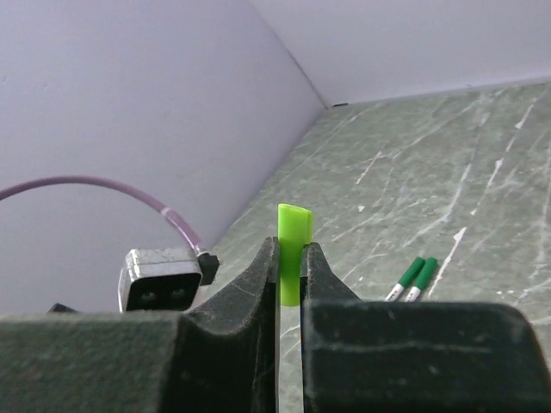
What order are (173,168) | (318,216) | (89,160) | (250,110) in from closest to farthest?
(318,216) → (89,160) → (173,168) → (250,110)

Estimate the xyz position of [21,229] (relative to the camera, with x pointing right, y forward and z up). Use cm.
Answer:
(-41.6, 65.4, -3.8)

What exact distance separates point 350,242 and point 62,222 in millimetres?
499

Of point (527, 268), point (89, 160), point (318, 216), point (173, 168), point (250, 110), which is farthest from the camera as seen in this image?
point (250, 110)

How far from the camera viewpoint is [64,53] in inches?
25.94

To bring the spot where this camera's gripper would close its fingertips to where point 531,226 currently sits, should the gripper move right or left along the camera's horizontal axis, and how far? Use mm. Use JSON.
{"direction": "right", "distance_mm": 269}

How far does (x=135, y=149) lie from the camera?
733mm

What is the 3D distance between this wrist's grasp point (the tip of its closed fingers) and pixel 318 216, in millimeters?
502

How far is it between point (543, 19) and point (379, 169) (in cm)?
31.0

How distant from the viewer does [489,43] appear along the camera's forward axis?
551 mm

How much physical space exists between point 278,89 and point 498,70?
0.47 metres

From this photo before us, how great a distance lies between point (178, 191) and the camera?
0.78 m

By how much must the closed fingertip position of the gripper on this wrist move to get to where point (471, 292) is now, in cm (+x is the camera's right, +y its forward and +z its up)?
(19.8, 22.7, -7.4)

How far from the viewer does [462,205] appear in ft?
1.50

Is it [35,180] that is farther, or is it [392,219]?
[35,180]

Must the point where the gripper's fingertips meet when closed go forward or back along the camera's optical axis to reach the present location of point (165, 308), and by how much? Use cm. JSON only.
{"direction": "forward", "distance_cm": 9.8}

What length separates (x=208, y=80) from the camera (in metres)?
0.79

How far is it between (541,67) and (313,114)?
518 millimetres

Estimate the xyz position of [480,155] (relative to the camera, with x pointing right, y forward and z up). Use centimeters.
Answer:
(28.7, 49.5, 7.2)

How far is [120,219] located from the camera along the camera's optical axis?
0.73 m

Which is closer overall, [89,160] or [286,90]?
[89,160]

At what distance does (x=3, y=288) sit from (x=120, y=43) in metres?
0.46

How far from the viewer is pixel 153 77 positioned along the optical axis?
2.413 ft

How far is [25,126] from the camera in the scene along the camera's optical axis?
0.64m

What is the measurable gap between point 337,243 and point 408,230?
118mm

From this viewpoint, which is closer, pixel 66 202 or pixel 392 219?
pixel 392 219

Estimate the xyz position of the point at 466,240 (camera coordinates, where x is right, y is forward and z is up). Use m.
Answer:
(0.226, 0.422, -0.040)
